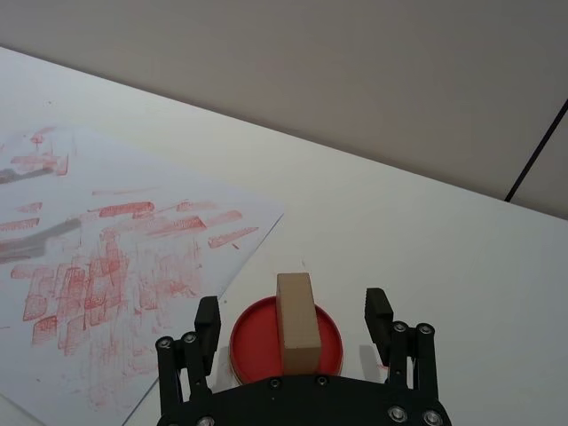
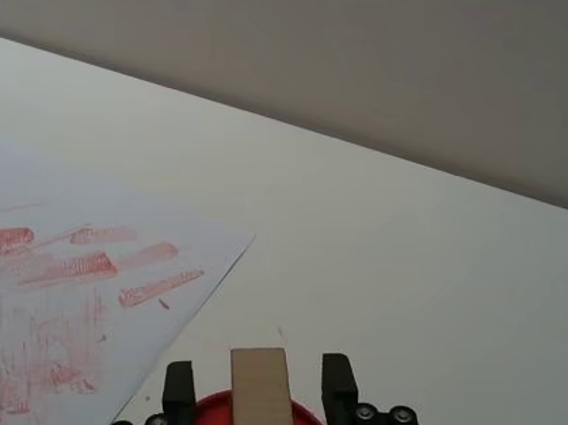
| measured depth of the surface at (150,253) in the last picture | 0.253 metres |
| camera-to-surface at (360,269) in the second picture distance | 0.263 metres |
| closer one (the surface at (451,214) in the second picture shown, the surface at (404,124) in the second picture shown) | the surface at (451,214) in the second picture shown |
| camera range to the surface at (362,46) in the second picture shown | 0.343 metres |
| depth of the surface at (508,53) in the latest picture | 0.318 metres |
